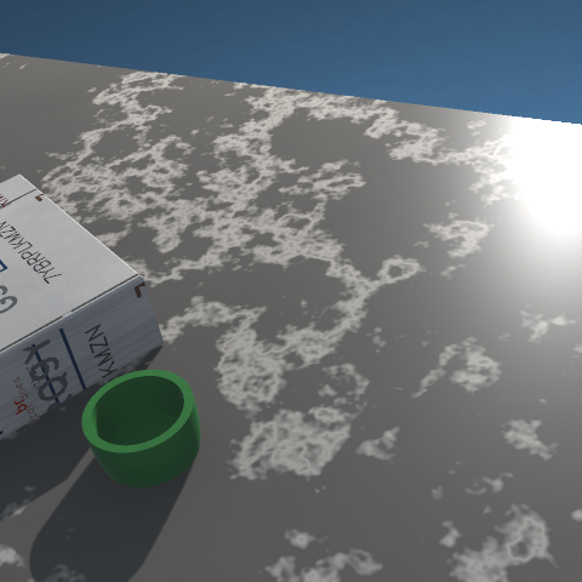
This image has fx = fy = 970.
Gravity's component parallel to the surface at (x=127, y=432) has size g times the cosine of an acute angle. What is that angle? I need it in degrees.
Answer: 89°
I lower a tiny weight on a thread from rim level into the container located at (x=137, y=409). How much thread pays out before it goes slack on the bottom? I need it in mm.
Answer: 17 millimeters
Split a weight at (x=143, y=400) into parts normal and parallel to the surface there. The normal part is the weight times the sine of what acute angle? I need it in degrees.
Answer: 6°
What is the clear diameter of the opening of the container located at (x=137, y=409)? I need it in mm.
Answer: 32 millimeters
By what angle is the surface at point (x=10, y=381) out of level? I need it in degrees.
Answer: 90°
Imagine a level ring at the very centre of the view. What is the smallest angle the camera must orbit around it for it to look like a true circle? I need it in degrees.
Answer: 52°
